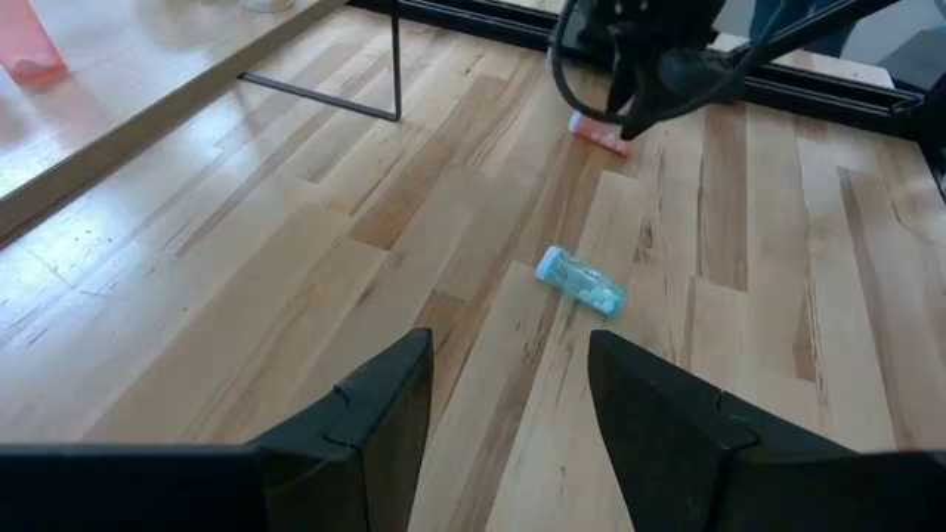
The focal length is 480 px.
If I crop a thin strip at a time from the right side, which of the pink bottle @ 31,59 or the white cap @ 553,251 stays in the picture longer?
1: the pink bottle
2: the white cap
1: the pink bottle
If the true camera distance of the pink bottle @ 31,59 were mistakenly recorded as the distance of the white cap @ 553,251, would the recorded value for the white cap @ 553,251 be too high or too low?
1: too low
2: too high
1: too low
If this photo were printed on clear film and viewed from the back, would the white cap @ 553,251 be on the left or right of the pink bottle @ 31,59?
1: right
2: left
2: left
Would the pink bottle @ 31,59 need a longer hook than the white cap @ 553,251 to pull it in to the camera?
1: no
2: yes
1: no
